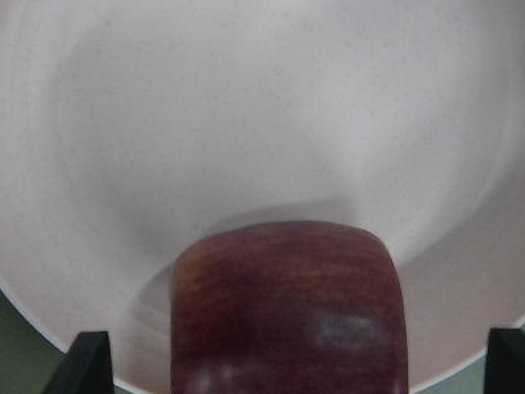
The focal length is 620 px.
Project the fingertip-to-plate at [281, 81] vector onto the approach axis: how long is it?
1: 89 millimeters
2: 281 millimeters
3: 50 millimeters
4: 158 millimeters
3
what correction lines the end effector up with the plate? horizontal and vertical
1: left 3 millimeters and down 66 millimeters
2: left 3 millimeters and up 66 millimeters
2
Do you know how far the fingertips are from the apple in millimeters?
9 millimeters
